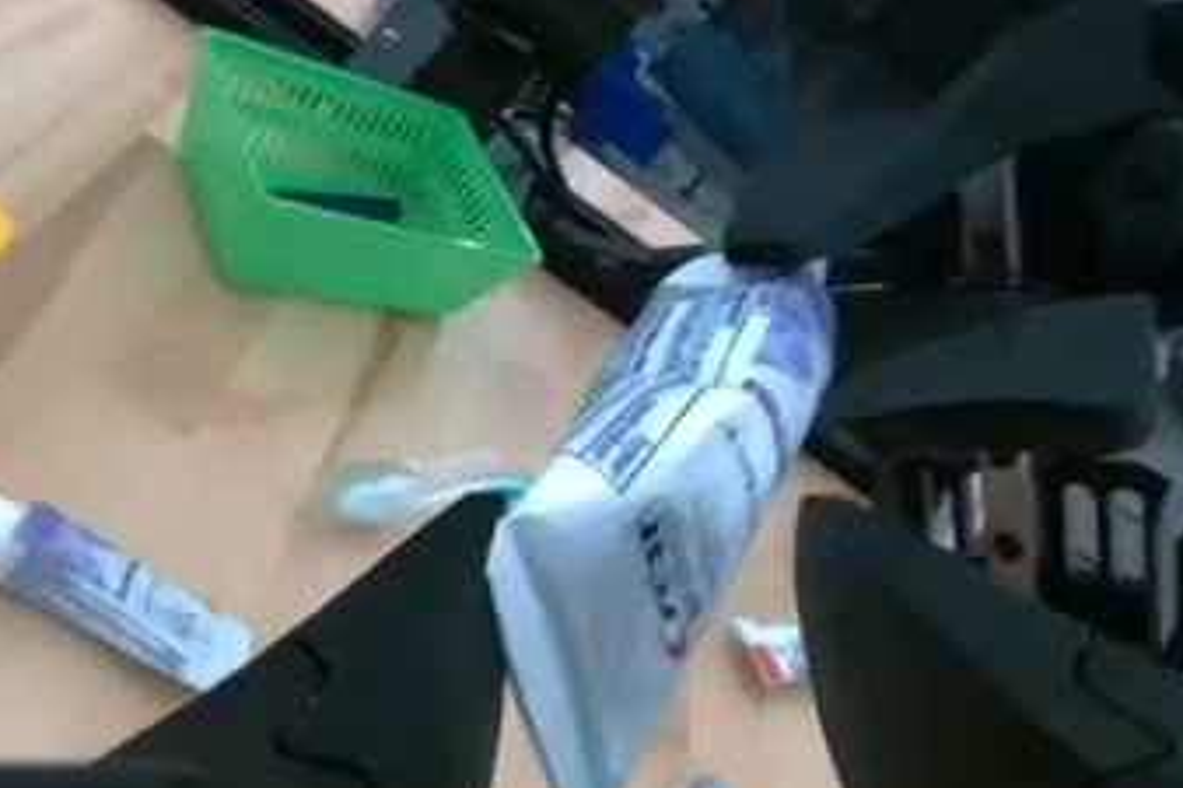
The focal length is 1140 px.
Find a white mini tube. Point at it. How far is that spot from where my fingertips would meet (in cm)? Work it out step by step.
Where the fingertips would meet: at (660, 555), depth ≈ 11.0 cm
White mini tube: at (61, 569), depth ≈ 31.9 cm
Ahead = object depth - fingertip depth = 31.9 - 11.0 = 20.9 cm
Right of the fingertips ≈ -15.0 cm
Down from the fingertips ≈ 4.1 cm
Straight-line distance = sqrt(ahead^2 + right^2 + down^2) = sqrt(20.9^2 + (-15.0)^2 + 4.1^2) = 26.1 cm
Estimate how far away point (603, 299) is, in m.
0.671
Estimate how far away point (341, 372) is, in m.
0.485
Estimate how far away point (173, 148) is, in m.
0.517
